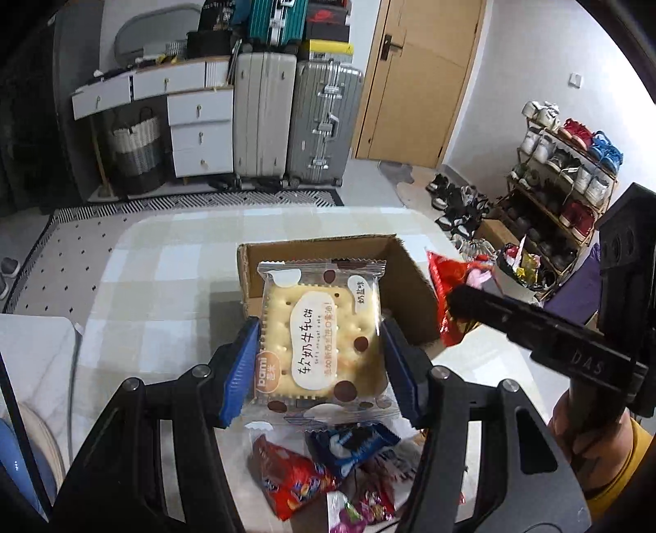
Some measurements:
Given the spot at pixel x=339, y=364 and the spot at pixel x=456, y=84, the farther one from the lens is the spot at pixel x=456, y=84.
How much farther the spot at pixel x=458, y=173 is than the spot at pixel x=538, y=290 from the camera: 69 inches.
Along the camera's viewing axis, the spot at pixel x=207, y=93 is 50 inches out.
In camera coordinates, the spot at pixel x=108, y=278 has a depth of 14 inches.
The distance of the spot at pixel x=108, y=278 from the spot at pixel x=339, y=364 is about 20 inches.
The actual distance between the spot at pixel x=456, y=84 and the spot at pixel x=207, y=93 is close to 98 inches.
